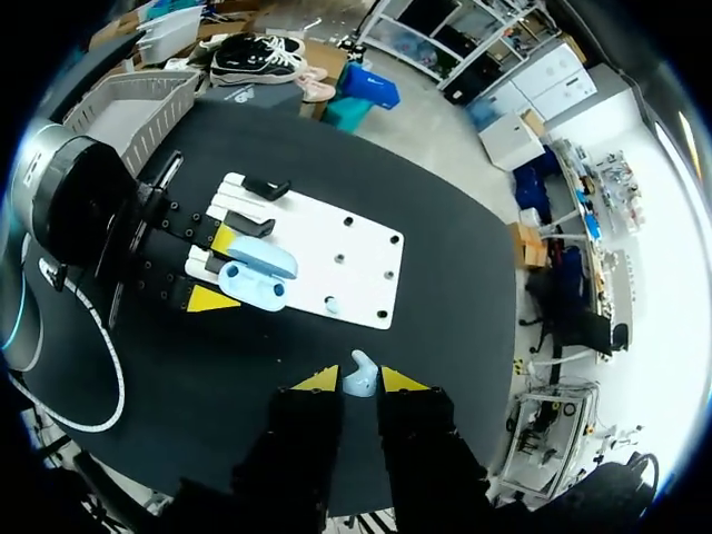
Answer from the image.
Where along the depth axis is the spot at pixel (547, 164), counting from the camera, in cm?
~199.2 centimetres
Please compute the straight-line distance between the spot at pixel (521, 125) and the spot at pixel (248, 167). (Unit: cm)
~263.2 centimetres
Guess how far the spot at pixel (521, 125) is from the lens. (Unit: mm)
~1590 millimetres
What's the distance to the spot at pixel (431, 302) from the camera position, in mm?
~390 millimetres
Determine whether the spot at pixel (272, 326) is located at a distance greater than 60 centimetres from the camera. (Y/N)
N
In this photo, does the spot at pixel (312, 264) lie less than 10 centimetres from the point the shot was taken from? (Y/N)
N
